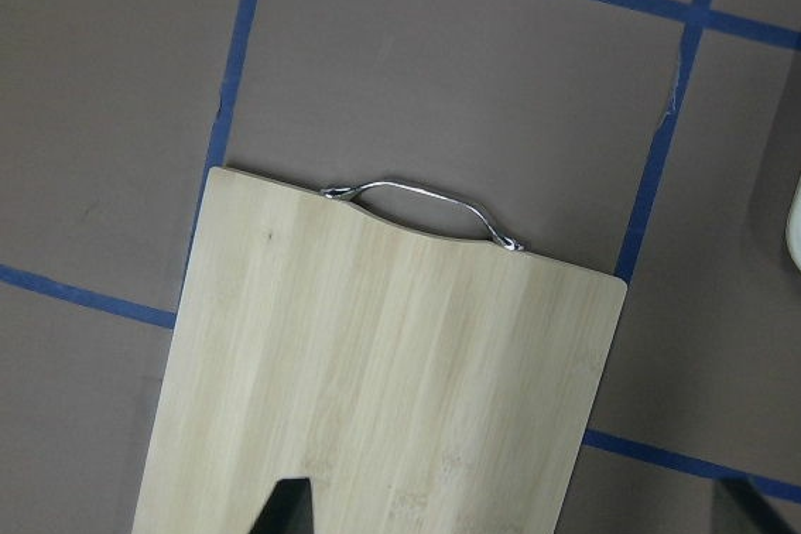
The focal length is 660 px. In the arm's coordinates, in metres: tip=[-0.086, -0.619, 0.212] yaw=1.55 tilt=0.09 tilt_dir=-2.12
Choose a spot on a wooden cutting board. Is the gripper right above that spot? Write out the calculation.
Wooden cutting board: pixel (403, 368)
Where the gripper would land: (511, 339)
Gap right in the picture ≈ -0.061 m
Gap up in the picture ≈ -0.016 m
Picture right, in the arm's axes = (cos(yaw), sin(yaw)) = (cos(1.55), sin(1.55)) = (0.021, 1.000)
Picture up, in the arm's axes = (-sin(yaw), cos(yaw)) = (-1.000, 0.021)
Move = gap right · picture right + gap up · picture up = -0.061 · (0.021, 1.000) + (-0.016) · (-1.000, 0.021) = (0.015, -0.061) m
Goal = tip + move = (-0.086, -0.619) + (0.015, -0.061) = (-0.071, -0.680) m
Distance to move = √(0.015² + (-0.061)²) = 0.063 m
Lined up (within 0.02 m)? 0.063 ≥ 0.02, so no
